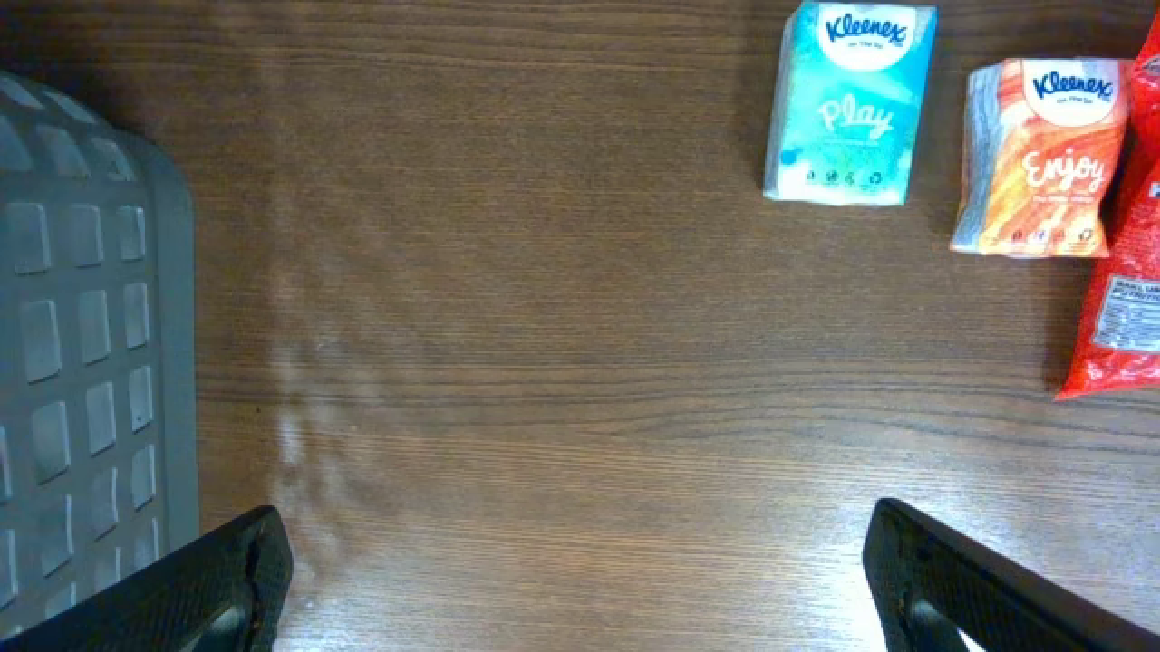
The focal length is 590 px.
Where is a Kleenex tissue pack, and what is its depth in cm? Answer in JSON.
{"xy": [856, 46], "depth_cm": 22.6}
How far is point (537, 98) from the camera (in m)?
0.266
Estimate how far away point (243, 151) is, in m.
0.282
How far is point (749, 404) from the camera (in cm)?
28.4
